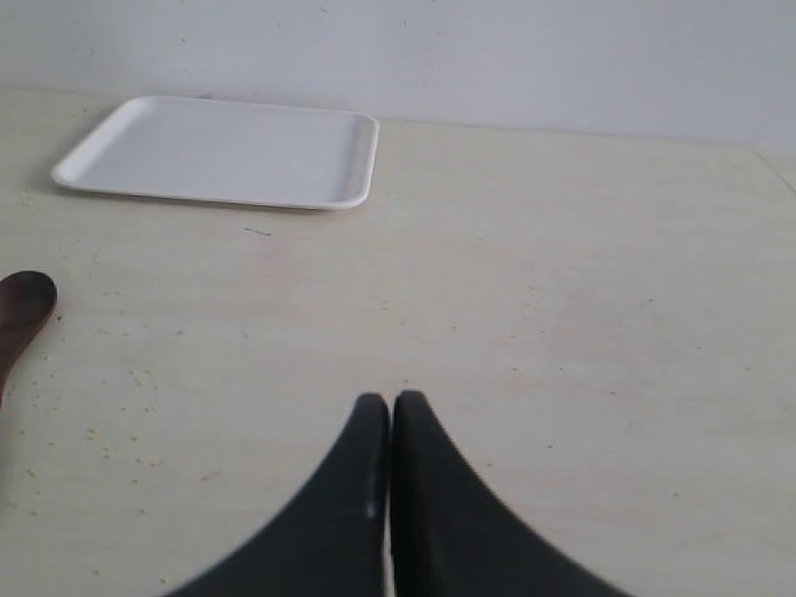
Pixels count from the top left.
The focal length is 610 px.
Along the approach vector, what's the offset from the TCP to the spoon? (in cm) Just the number. -> 25.9
For alignment with the spoon, what lateral step should the arm take? (in cm) Just the number. Positive means left. -> 22.6
